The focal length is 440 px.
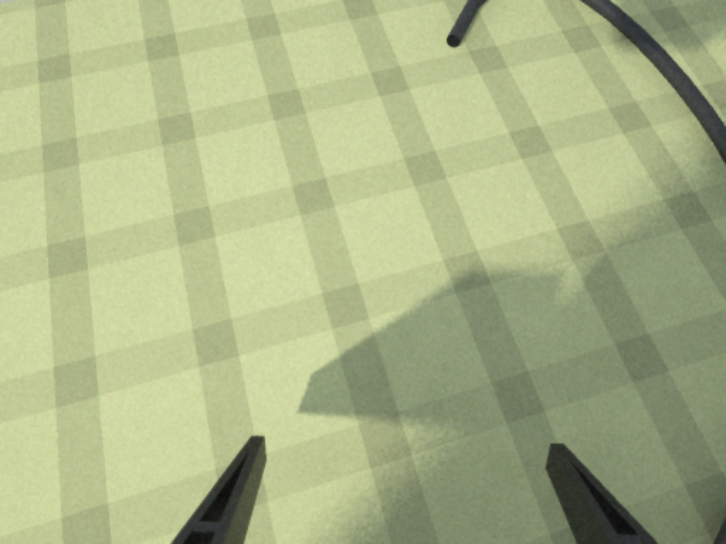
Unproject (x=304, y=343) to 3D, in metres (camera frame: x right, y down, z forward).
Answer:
(-0.019, 0.023, 0.142)

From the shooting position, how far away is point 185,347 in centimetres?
14.0

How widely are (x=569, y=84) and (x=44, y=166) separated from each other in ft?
0.683

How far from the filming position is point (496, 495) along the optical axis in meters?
0.127

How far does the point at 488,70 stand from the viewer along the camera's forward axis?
183mm

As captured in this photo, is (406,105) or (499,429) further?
(406,105)

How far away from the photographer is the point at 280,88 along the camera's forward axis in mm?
178

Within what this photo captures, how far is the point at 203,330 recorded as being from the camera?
0.142 m

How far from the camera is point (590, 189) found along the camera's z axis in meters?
0.163

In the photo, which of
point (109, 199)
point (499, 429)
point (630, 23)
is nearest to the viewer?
point (499, 429)

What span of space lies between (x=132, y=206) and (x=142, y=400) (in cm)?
6.9

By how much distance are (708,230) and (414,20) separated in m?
0.144

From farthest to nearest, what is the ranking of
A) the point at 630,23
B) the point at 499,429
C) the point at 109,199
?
the point at 630,23
the point at 109,199
the point at 499,429

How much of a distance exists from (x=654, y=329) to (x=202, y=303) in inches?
5.92

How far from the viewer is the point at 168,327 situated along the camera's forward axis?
143mm

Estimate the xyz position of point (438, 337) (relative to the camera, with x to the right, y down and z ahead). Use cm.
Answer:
(2.5, 2.2, 14.3)

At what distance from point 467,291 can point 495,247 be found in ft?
0.065

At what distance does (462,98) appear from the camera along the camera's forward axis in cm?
17.7

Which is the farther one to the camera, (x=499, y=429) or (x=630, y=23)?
(x=630, y=23)

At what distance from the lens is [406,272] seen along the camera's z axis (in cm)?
15.1

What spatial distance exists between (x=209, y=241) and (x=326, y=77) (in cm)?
8.4

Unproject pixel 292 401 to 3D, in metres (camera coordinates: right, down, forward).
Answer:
(-0.022, 0.040, 0.135)

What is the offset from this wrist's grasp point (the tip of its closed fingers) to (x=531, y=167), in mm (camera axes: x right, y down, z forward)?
(53, -87, 51)

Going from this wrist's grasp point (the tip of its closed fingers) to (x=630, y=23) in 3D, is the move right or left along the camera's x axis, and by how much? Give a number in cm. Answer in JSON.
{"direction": "right", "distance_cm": 10.2}

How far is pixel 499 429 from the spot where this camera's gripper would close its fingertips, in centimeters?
3.5
